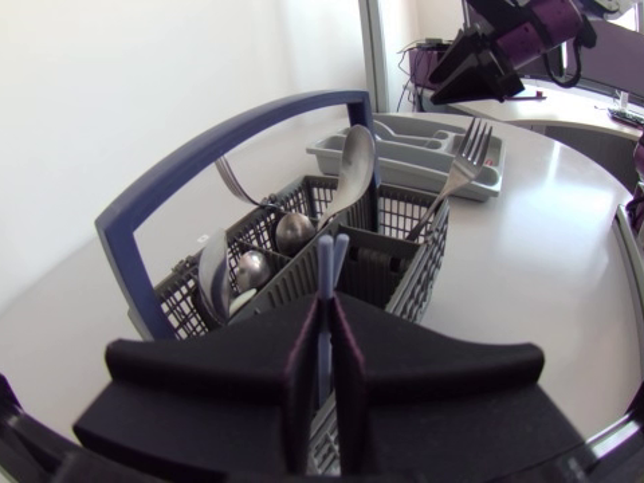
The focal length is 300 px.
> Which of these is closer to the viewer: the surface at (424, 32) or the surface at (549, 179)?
the surface at (549, 179)
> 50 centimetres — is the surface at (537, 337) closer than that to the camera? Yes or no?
yes
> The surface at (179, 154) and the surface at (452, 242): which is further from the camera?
the surface at (452, 242)
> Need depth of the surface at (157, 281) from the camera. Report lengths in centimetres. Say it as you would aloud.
thirty-nine centimetres
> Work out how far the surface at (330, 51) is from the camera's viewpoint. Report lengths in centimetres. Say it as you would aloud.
one hundred two centimetres
